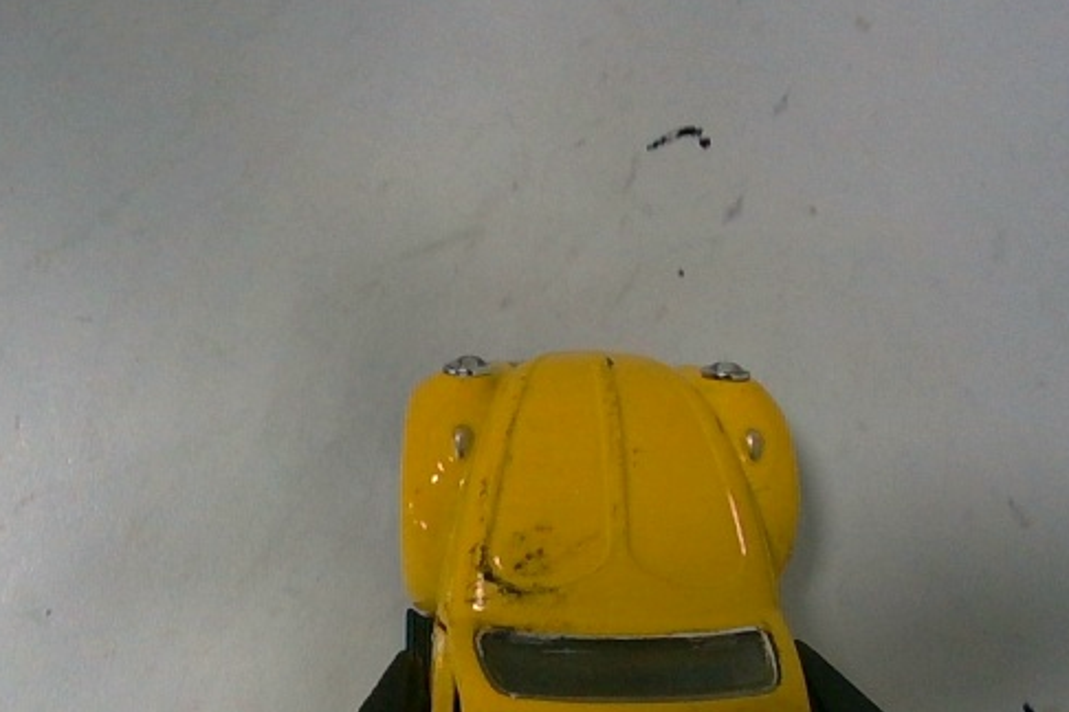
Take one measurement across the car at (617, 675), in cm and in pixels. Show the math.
Actual size ≈ 3.5 cm
Endpoints: (430, 682), (802, 669)
Size in the image = √((802 - 430)² + (682 - 669)²) = 372 px
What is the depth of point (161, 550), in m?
0.113
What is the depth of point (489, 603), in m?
0.083
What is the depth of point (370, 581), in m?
0.115
